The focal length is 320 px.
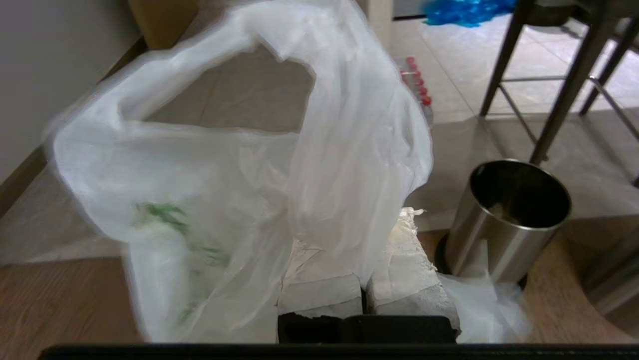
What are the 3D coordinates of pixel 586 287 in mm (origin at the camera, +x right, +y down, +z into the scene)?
(678, 266, 813)

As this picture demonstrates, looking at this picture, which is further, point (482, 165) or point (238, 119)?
point (238, 119)

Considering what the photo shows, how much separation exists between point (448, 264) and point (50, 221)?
1.309 meters

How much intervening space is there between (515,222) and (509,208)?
0.039 meters

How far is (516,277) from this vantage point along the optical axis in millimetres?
740

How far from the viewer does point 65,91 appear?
149.0 cm

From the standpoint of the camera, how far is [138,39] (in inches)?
83.46

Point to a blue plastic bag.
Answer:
(465, 10)

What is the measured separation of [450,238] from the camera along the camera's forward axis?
834 millimetres

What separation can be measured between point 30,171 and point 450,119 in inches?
67.73

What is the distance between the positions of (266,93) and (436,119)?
0.835m

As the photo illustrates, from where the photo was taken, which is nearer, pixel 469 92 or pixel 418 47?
pixel 469 92

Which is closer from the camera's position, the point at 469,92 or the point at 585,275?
the point at 585,275

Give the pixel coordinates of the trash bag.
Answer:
(209, 200)

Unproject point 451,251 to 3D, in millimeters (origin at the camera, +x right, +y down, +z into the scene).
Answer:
(335, 178, 825)

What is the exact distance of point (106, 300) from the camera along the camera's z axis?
89.4 cm

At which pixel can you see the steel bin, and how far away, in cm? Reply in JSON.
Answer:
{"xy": [504, 240], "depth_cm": 64.7}

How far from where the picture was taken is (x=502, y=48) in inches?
45.86

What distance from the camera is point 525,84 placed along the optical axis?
5.018 ft

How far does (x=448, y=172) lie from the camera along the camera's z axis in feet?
3.755
